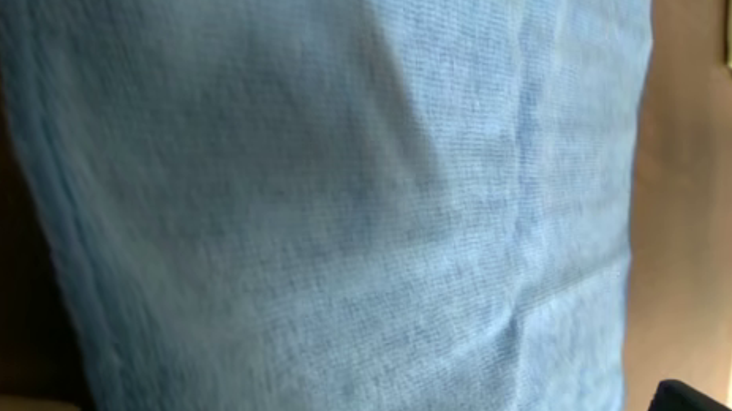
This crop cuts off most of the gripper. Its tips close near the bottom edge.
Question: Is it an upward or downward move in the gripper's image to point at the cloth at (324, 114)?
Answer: Up

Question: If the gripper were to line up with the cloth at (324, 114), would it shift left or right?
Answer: Left

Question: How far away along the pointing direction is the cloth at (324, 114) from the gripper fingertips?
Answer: 1.8 inches

